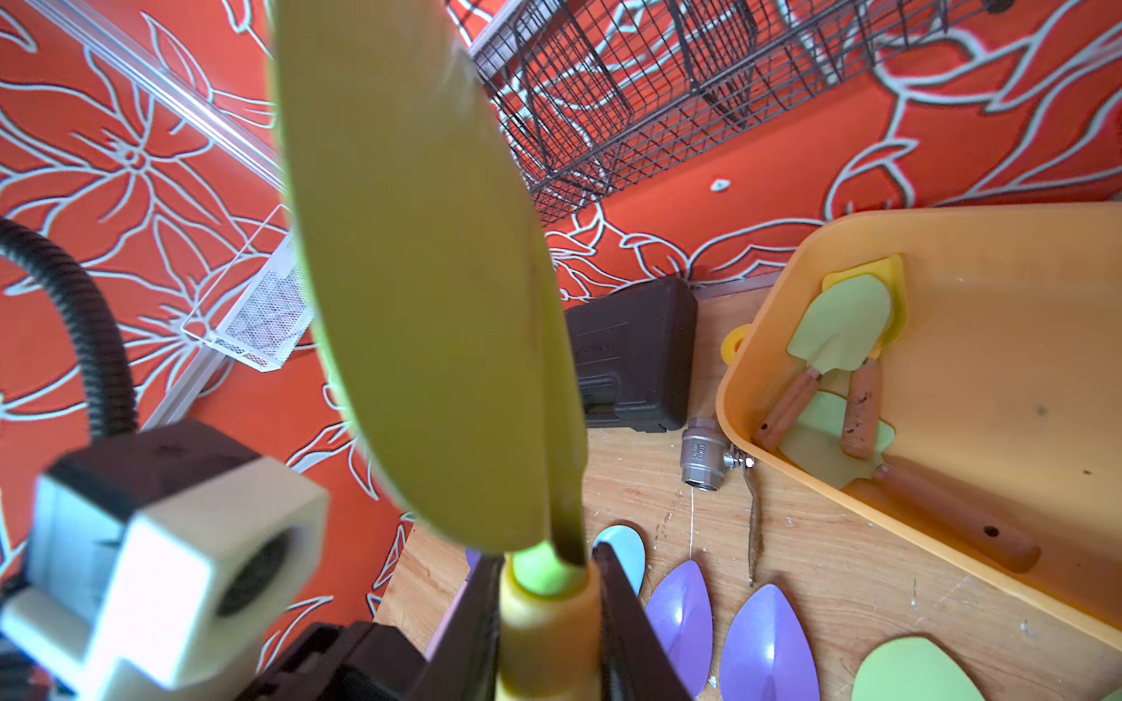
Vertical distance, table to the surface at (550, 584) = 35 cm.
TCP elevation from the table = 33 cm.
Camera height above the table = 41 cm.
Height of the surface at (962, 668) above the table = 0 cm.
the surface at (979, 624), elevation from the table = 0 cm.
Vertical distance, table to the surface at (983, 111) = 11 cm.
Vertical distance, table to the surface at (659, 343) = 7 cm.
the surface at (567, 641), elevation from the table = 35 cm.
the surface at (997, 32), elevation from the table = 16 cm.
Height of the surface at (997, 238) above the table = 5 cm.
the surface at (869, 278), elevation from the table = 3 cm.
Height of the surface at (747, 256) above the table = 2 cm.
